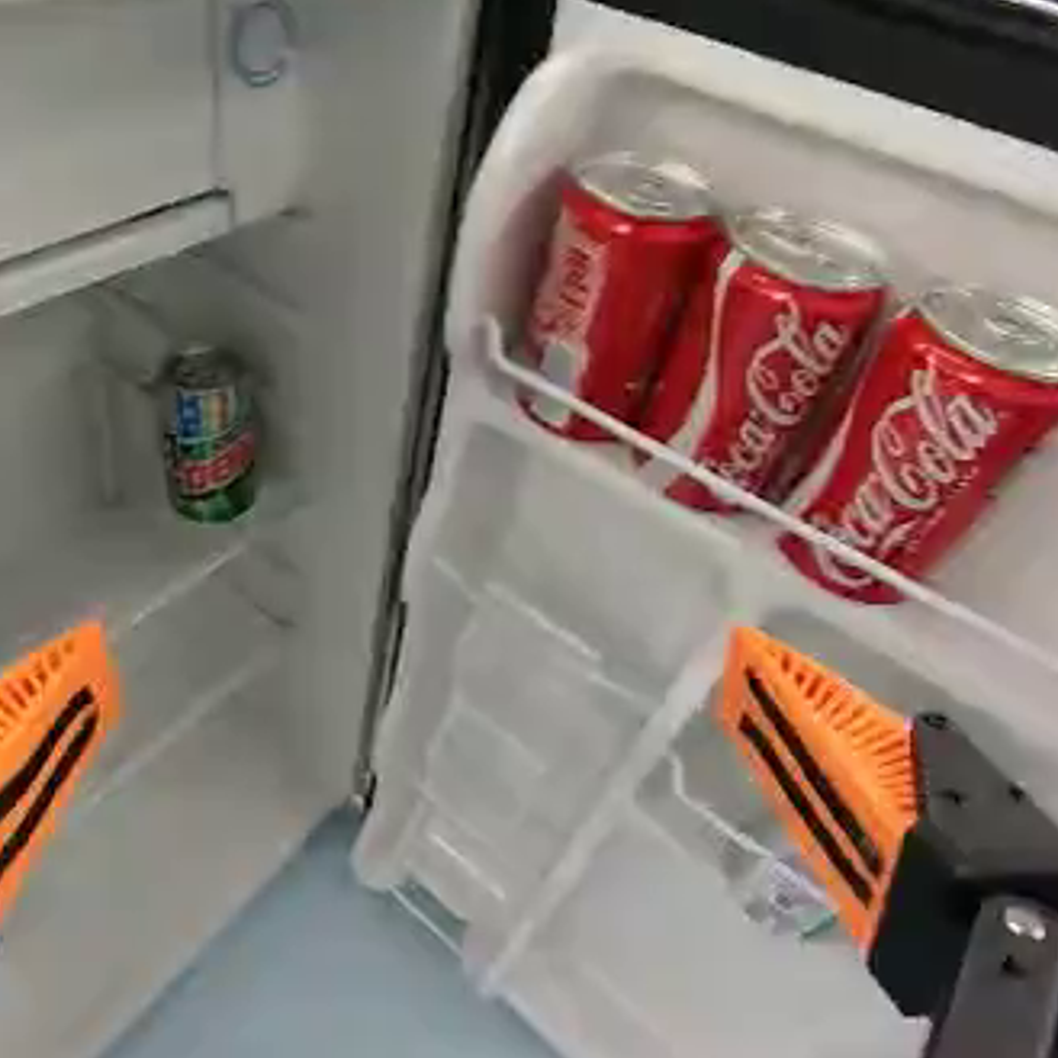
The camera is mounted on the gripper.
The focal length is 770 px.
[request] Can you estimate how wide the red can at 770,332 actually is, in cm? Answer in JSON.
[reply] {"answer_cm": 5.7}
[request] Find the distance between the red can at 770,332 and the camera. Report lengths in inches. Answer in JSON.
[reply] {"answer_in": 9.8}
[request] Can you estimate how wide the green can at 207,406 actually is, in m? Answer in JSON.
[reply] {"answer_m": 0.058}
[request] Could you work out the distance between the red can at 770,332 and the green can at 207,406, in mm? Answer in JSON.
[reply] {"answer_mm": 347}
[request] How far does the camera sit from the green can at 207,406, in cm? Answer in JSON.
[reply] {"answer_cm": 48.9}
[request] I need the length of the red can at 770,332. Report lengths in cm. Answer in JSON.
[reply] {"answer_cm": 9.0}
